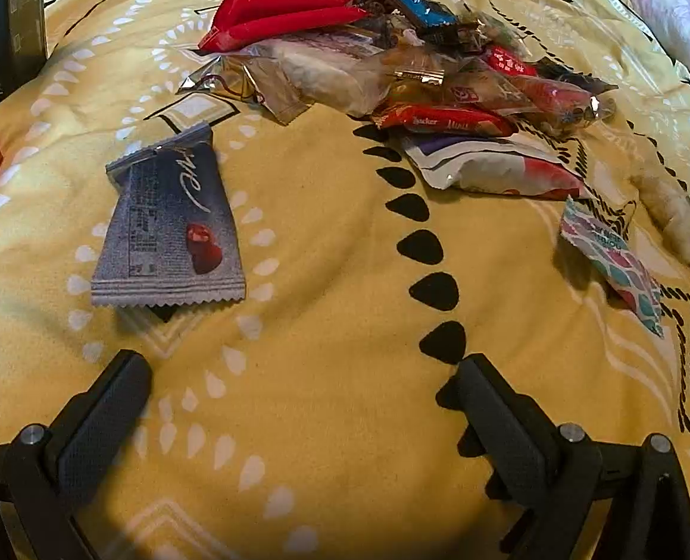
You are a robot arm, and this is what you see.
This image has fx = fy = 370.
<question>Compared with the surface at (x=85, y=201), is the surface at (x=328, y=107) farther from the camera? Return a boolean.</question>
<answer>true</answer>
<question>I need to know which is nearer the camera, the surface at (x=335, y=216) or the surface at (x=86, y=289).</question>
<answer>the surface at (x=86, y=289)</answer>
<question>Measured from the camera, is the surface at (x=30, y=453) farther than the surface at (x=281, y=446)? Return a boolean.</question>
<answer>false</answer>
